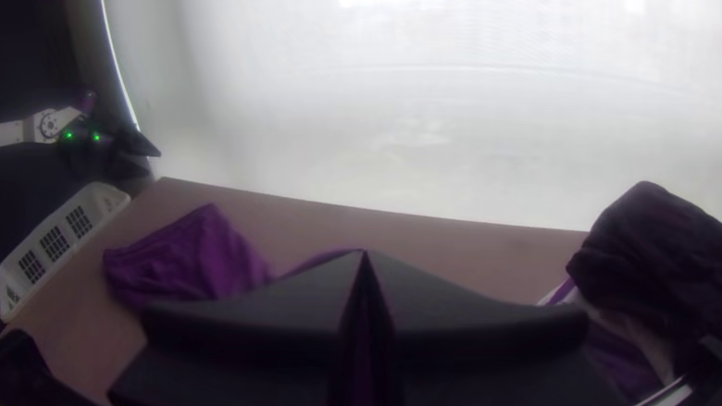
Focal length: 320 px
Say the depth of the surface at (187, 13). I need it in centimetres.
Answer: 59.9 cm.
Say the depth of the surface at (521, 44). I need it in centimetres.
Answer: 40.8 cm.
Say the depth of the surface at (272, 161). I need it in centimetres.
Answer: 75.8 cm.
Say the depth of the surface at (536, 141). I need it in centimetres.
Answer: 48.3 cm.
Say the depth of the surface at (168, 239). I need it in centimetres.
Answer: 54.1 cm.
